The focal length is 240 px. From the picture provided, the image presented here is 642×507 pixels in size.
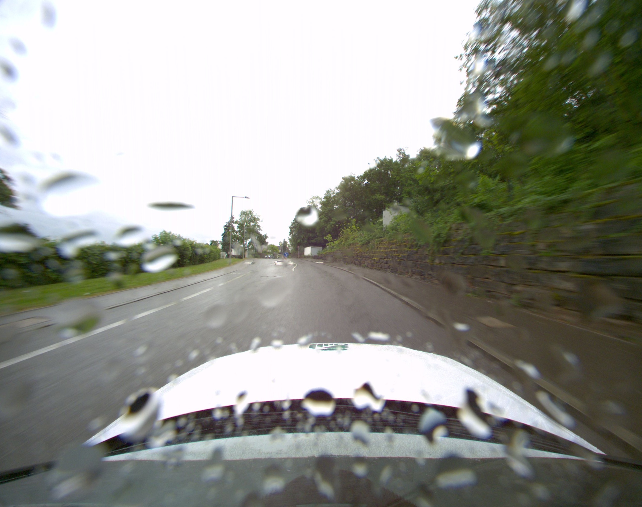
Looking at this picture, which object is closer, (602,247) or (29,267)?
(602,247)

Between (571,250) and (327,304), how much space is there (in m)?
5.80

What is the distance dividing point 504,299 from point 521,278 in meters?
0.75

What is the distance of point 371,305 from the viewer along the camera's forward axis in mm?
7104

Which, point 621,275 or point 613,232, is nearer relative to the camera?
point 621,275

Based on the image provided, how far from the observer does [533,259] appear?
576cm

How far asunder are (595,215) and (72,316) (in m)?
11.9

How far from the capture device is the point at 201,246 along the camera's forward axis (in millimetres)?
33335

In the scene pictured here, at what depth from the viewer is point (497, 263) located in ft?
23.4

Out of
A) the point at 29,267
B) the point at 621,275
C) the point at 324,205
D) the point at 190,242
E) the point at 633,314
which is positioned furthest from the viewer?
the point at 324,205

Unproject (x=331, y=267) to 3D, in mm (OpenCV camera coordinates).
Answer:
(672, 1629, 26106)

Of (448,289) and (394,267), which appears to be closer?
(448,289)

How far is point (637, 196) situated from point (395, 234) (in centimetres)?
1500

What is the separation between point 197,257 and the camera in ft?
98.3

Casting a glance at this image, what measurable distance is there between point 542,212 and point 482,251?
2.00m

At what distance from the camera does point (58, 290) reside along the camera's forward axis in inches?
357

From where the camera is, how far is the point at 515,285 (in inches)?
245

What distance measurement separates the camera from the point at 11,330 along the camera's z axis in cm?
487

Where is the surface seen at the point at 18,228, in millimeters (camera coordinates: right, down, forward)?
(-13457, -1008, 10519)

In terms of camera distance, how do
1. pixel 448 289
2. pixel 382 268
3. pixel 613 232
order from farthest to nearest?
pixel 382 268 > pixel 448 289 > pixel 613 232

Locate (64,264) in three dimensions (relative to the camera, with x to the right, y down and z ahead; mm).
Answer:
(-13872, 669, 12763)

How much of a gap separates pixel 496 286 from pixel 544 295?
1594mm

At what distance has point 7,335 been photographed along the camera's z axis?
4616mm
